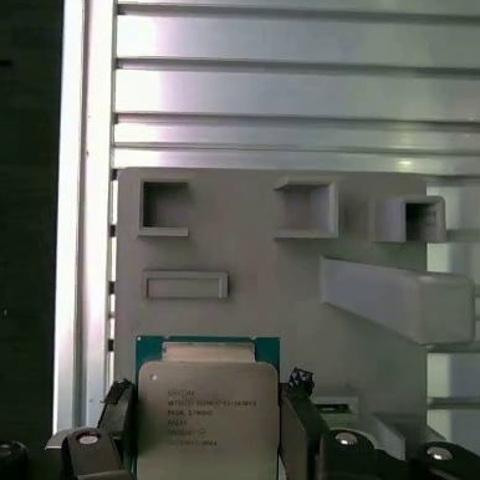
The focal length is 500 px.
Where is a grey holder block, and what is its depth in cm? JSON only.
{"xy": [424, 306], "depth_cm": 20.4}
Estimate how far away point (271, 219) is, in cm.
34.4
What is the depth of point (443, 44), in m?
0.359
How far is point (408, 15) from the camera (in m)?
0.359
